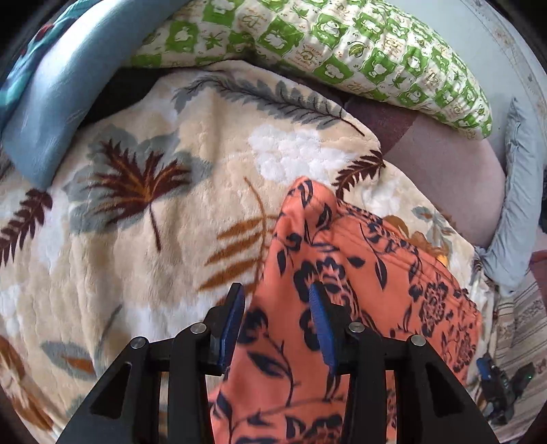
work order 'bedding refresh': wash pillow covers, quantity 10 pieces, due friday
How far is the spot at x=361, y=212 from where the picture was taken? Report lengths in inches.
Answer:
Around 9.2 inches.
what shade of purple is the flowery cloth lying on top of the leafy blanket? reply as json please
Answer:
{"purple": false, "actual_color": "orange", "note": "the flowery cloth is orange with dark flowers, not purple"}
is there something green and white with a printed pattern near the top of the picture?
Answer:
yes, there's a green and white patterned thing up near the top.
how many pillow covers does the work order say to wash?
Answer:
the work order says to wash 10 pieces.
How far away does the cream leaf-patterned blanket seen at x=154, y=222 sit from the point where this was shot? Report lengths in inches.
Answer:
Around 6.5 inches.
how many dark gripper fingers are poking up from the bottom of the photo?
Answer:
two
